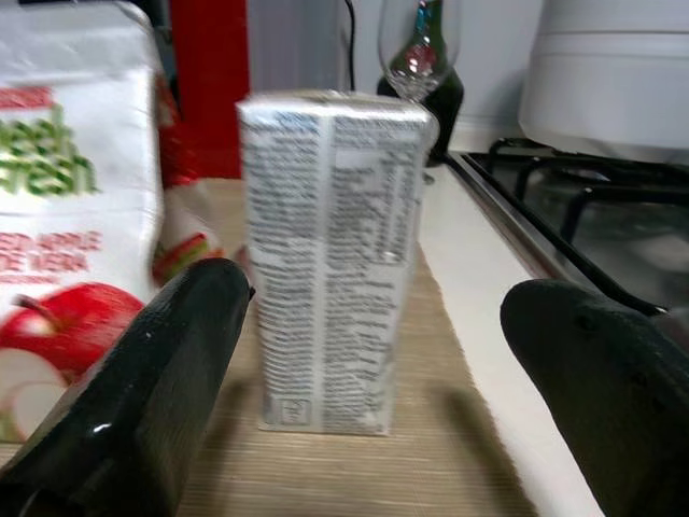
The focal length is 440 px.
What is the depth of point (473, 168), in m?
0.456
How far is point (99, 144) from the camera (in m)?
0.116
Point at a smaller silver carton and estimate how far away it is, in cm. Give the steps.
Position in the image: (328, 259)
Edges: (252, 262), (412, 262)
Size in pixels = 412 - 252 = 160 px
Physical size ≈ 4.2 cm
Depth = focal length × physical size / size in pixels = 440 × 4.2 / 160 = 11.6 cm
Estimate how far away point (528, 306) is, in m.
0.094
